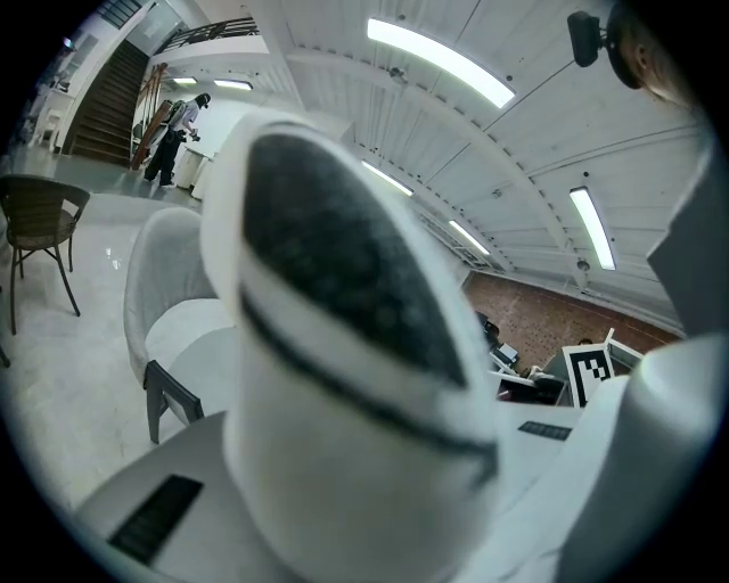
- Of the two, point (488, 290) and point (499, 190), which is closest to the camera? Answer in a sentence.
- Between point (488, 290) and point (499, 190), the one closer to the camera is point (499, 190).
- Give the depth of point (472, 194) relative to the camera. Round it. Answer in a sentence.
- Point (472, 194) sits 251 centimetres from the camera.
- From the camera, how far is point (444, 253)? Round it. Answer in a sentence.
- The camera sees point (444, 253) at a depth of 503 centimetres.
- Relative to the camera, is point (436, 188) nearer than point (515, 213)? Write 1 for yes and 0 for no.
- 0
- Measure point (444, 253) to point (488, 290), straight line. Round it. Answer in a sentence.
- Point (444, 253) and point (488, 290) are 172 centimetres apart.
